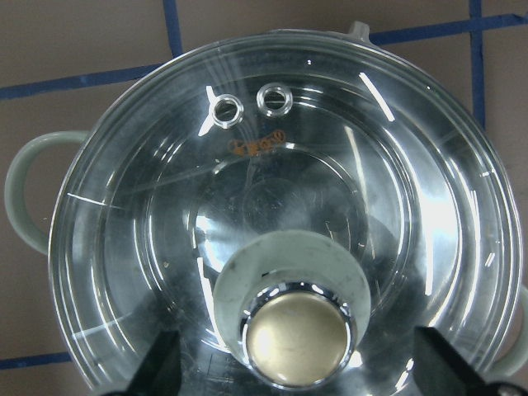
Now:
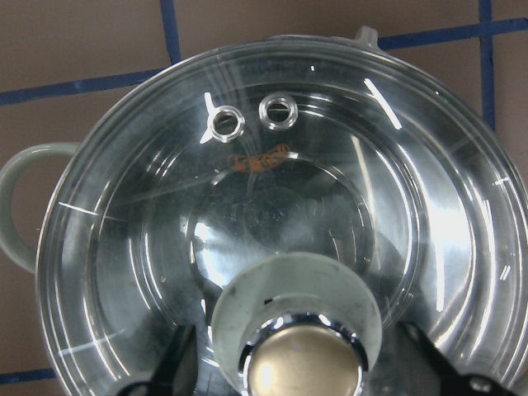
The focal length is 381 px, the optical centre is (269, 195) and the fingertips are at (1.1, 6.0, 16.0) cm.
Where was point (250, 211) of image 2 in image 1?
[249, 199]
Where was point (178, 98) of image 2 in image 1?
[181, 88]
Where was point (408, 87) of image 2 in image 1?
[399, 79]
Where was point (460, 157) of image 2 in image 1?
[450, 148]
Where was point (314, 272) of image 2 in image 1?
[308, 248]
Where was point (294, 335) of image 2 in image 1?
[288, 302]
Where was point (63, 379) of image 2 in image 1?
[77, 359]
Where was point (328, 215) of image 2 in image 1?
[324, 203]
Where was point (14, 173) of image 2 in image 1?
[27, 159]
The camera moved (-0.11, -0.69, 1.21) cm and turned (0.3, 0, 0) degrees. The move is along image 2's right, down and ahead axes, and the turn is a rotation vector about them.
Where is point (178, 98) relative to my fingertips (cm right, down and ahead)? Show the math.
In image 1: (181, 88)
Lens distortion: small
Without the rotation = (181, 88) rotated by (-0.3, 0, 0) degrees = (181, 90)
Shift in y = 90 - 98 = -8 px, too small to triangulate
Depth by eye ≈ 17.6 cm
Right of the camera = (x - centre x) · depth / focal length = (178 - 269) · 17.6 / 381 = -4.2 cm
Down from the camera = (y - centre y) · depth / focal length = (98 - 195) · 17.6 / 381 = -4.5 cm
Offset = (right, down, depth) - fingertips = (-4.2, -4.5, 17.6) - (1.1, 6.0, 16.0) = (-5.3, -10.5, 1.6) cm
If I closed now, would that point be between the fingertips? no
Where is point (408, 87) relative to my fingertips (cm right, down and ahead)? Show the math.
In image 1: (399, 79)
Lens distortion: small
Without the rotation = (399, 79) rotated by (-0.3, 0, 0) degrees = (399, 81)
Shift in x = 399 - 408 = -9 px, too small to triangulate
Depth by eye ≈ 17.5 cm
Right of the camera = (x - centre x) · depth / focal length = (408 - 269) · 17.5 / 381 = 6.4 cm
Down from the camera = (y - centre y) · depth / focal length = (87 - 195) · 17.5 / 381 = -5.0 cm
Offset = (right, down, depth) - fingertips = (6.4, -5.0, 17.5) - (1.1, 6.0, 16.0) = (5.3, -11.0, 1.5) cm
If I closed now, would that point be between the fingertips? no
